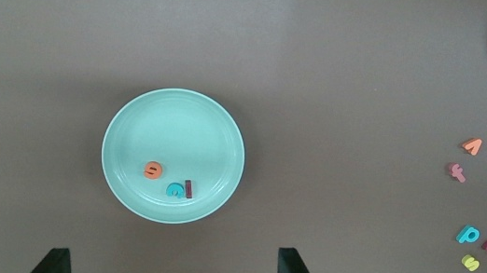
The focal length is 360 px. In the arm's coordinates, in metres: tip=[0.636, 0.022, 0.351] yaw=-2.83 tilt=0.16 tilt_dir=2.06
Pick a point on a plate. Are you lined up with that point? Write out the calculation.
Plate: pixel (174, 128)
Where the gripper would land: (182, 103)
Error right in the image ≈ -0.012 m
Error up in the image ≈ -0.036 m
Image right, in the arm's axes = (cos(yaw), sin(yaw)) = (cos(-2.83), sin(-2.83)) = (-0.952, -0.307)
Image up, in the arm's axes = (-sin(yaw), cos(yaw)) = (0.307, -0.952)
Move = error right × image right + error up × image up = -0.012 × (-0.952, -0.307) + (-0.036) × (0.307, -0.952) = (0.000, 0.038) m
New position = tip + move = (0.636, 0.022) + (0.000, 0.038) = (0.636, 0.060) m
Distance to move = √(0.000² + 0.038²) = 0.038 m
Lined up (within 0.02 m)? 0.038 ≥ 0.02, so no
